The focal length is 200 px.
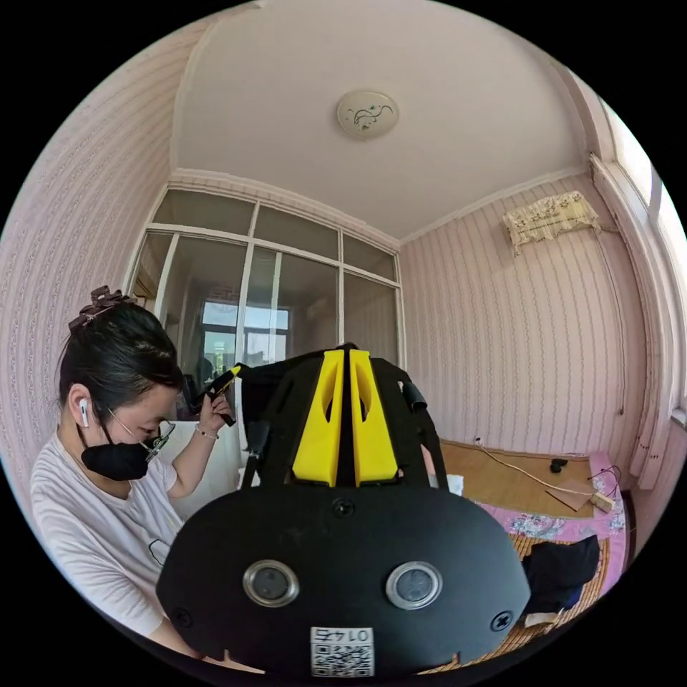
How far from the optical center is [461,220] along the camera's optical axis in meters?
1.745

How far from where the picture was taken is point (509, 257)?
1.361 m

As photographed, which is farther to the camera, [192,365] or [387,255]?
[387,255]

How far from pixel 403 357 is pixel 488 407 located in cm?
111.6

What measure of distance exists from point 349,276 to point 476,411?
1874mm

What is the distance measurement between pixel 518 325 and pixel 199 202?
2.970 metres

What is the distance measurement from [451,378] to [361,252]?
1728 millimetres

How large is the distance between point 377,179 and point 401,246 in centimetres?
118.1

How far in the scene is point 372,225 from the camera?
2.186 meters

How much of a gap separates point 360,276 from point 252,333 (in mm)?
1338

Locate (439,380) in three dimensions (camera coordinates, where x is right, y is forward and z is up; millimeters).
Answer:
(990, 1926, -299)

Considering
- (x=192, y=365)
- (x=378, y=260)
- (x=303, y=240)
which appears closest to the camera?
(x=192, y=365)

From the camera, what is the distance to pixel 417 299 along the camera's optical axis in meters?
2.256

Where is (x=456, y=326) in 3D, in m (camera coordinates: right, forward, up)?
(1.129, 1.828, 0.247)

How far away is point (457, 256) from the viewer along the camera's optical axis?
182.9 cm

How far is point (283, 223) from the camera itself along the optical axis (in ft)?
5.459

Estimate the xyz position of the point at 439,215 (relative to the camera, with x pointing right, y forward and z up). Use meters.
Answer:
(1.105, 1.849, 1.566)

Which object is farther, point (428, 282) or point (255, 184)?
point (428, 282)

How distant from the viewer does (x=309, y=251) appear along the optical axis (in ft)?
5.984

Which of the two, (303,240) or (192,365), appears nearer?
(192,365)

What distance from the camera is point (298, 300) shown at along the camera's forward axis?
5.864ft

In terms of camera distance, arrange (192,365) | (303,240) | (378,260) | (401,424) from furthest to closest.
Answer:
(378,260) > (303,240) > (192,365) > (401,424)

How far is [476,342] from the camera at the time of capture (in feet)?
5.365
